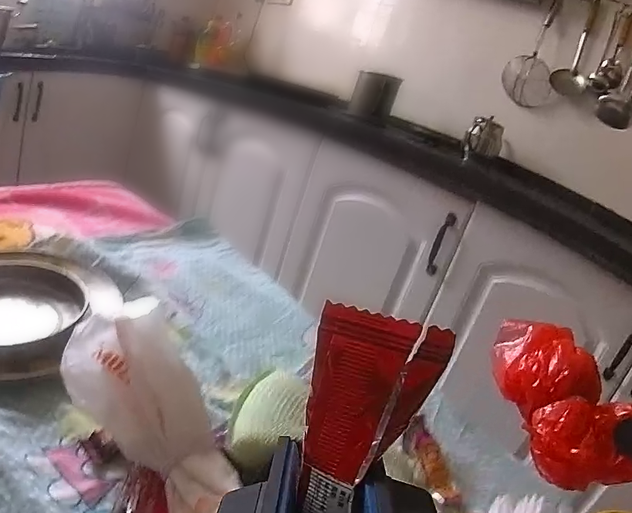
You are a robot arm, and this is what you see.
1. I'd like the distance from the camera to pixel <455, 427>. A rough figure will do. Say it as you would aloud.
Thirty-nine centimetres
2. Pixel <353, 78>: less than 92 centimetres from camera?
Nope
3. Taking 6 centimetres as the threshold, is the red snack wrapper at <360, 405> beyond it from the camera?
Yep
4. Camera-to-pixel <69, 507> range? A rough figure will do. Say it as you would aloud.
Twenty-one centimetres
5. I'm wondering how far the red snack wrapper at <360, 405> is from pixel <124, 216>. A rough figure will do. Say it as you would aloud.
Fifty-eight centimetres
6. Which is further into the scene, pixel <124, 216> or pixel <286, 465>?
Pixel <124, 216>
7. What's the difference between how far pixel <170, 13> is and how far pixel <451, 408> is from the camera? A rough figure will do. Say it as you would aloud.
One hundred fifty-one centimetres
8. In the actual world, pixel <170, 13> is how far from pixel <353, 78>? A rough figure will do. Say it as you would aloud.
Ninety-six centimetres
